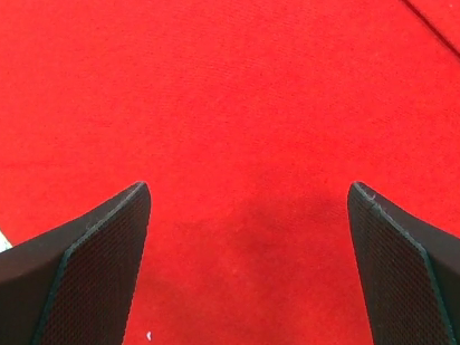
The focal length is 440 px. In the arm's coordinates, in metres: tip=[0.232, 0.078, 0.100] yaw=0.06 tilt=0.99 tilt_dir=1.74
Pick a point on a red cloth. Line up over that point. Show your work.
Red cloth: pixel (204, 31)
Where the gripper would land: (276, 189)
Gap right in the picture ≈ -0.040 m
Gap up in the picture ≈ 0.089 m
Picture right, in the arm's axes = (cos(yaw), sin(yaw)) = (cos(0.06), sin(0.06)) = (0.998, 0.060)
Picture up, in the arm's axes = (-sin(yaw), cos(yaw)) = (-0.060, 0.998)
Move = gap right * picture right + gap up * picture up = -0.040 * (0.998, 0.060) + 0.089 * (-0.060, 0.998) = (-0.045, 0.086) m
Goal = tip + move = (0.232, 0.078) + (-0.045, 0.086) = (0.187, 0.164) m
Distance to move = sqrt((-0.045)^2 + 0.086^2) = 0.097 m
Lined up already (within 0.02 m)? 0.097 >= 0.02, so no
